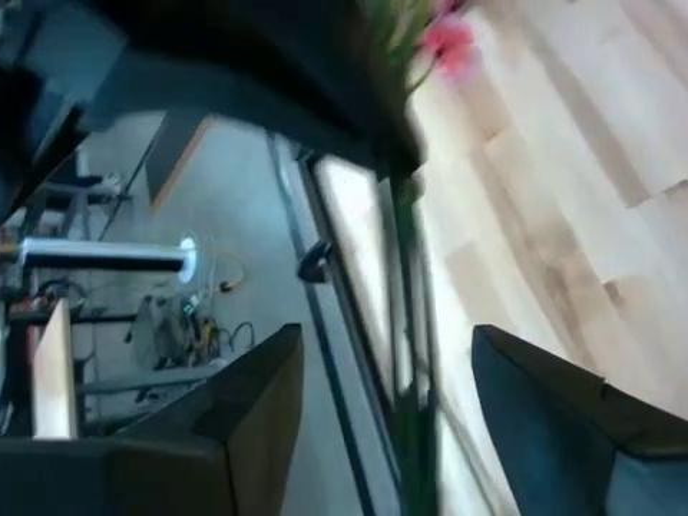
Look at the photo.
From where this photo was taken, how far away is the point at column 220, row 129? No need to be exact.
It's about 278 cm away.
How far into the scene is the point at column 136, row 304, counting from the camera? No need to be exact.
Estimated at 351 cm.
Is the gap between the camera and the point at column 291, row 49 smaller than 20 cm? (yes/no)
Yes.
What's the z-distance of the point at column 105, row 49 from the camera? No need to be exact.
9 cm, roughly.
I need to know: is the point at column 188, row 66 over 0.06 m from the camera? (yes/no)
Yes.
